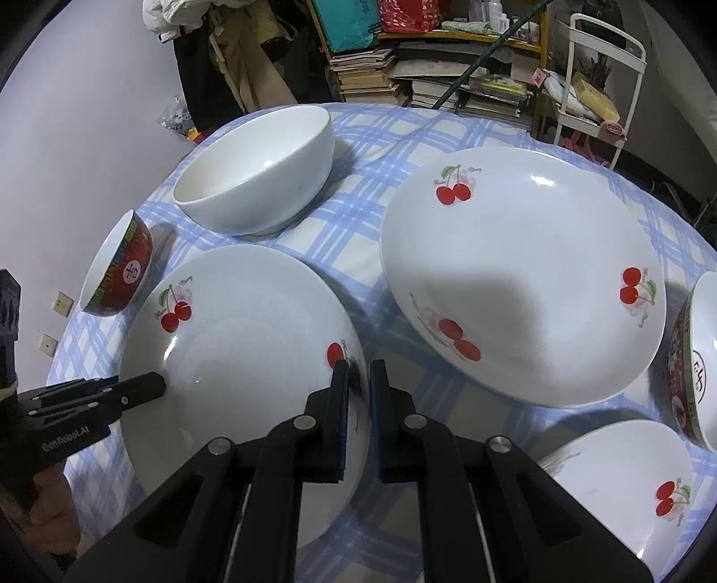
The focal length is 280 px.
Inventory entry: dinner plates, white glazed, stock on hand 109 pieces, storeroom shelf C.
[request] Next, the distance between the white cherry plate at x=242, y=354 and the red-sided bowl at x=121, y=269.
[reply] approximately 136mm
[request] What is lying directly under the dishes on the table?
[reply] A blue-and-white plaid cloth
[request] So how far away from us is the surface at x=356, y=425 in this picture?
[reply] approximately 111mm
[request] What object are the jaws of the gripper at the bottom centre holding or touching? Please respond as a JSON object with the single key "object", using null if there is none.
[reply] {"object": "white plate with red cherries"}
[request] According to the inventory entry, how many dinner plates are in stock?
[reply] 109 pieces
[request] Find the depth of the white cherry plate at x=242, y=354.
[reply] approximately 159mm
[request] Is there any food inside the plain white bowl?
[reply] No, it is empty.
